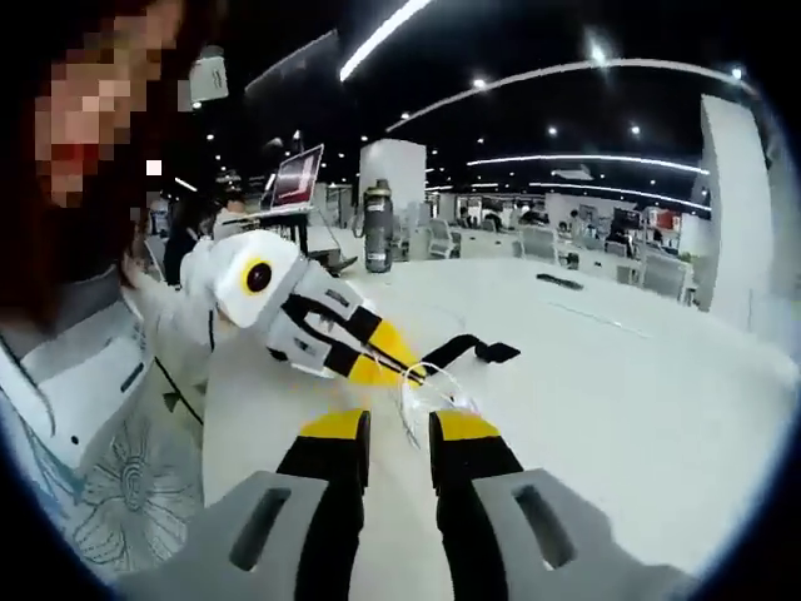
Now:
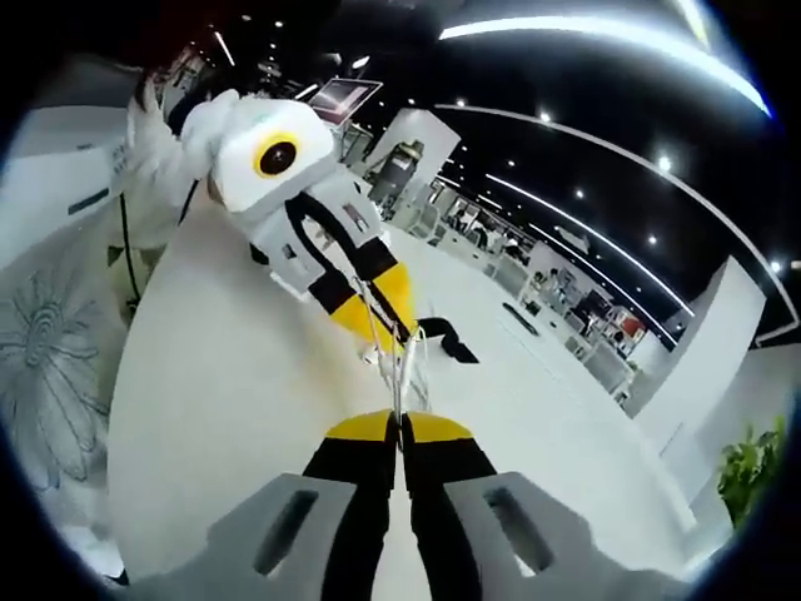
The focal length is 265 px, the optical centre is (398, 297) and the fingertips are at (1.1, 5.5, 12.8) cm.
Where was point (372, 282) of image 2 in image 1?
[369, 342]
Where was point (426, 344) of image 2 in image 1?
[445, 371]
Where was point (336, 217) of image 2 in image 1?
[322, 303]
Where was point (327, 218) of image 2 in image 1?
[317, 306]
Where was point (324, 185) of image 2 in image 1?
[305, 282]
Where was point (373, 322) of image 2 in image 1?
[389, 375]
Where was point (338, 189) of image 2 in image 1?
[316, 281]
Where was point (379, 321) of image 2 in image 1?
[391, 370]
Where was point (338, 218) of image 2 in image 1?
[325, 303]
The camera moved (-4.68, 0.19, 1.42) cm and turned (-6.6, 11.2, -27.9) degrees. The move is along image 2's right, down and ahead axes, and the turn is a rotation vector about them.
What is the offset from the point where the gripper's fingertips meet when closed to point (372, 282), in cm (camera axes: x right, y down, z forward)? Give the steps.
In image 1: (369, 342)
Lens distortion: small
Corrected for the turn = (369, 342) rotated by (6.6, -11.2, 27.9) degrees = (306, 281)
Shift in x = 306 - 372 = -66 px
Pixels from centre = 306 - 398 = -92 px
Depth = (focal length * move right - pixels from centre * move ahead) / shift = (265 * (-4.68) - (-92) * 1.42) / (-66) = (-1240.2 - (-130.64)) / (-66) = -1109.56 / (-66) = 16.8 cm
Right of the camera = (x - centre x) * depth / focal length = (372 - 398) * 16.8 / 265 = -1.6 cm
Down from the camera = (y - centre y) * depth / focal length = (282 - 297) * 16.8 / 265 = -1.0 cm
From the fingertips = (right, down, depth) - fingertips = (-1.6, -1.0, 16.8) - (1.1, 5.5, 12.8) = (-2.7, -6.5, 4.0) cm
Would closing now pinch that exact spot? no
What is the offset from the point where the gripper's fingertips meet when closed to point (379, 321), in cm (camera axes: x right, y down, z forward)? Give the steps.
In image 1: (391, 370)
Lens distortion: small
Corrected for the turn = (391, 370) rotated by (6.6, -11.2, 27.9) degrees = (314, 317)
Shift in x = 314 - 379 = -65 px
Pixels from centre = 314 - 398 = -84 px
Depth = (focal length * move right - pixels from centre * move ahead) / shift = (265 * (-4.68) - (-84) * 1.42) / (-65) = (-1240.2 - (-119.28)) / (-65) = -1120.92 / (-65) = 17.2 cm
Right of the camera = (x - centre x) * depth / focal length = (379 - 398) * 17.2 / 265 = -1.2 cm
Down from the camera = (y - centre y) * depth / focal length = (321 - 297) * 17.2 / 265 = 1.6 cm
From the fingertips = (right, down, depth) - fingertips = (-1.2, 1.6, 17.2) - (1.1, 5.5, 12.8) = (-2.3, -3.9, 4.4) cm
Would closing now pinch that exact spot? no
